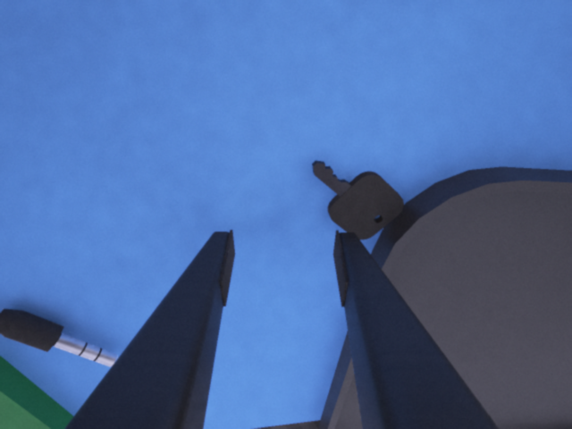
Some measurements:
Determine whether the plug at column 48, row 336 or the tray at column 485, row 291 is closer to the camera. Reply in plain English.
The plug, I think.
Determine whether the point at column 530, row 79 or the point at column 177, row 25 is closer to the camera. Reply in plain English.
The point at column 177, row 25, I think.
Determine whether the point at column 456, row 365 or the key at column 360, row 201 is closer to the camera. Reply in plain English.
The key at column 360, row 201, I think.
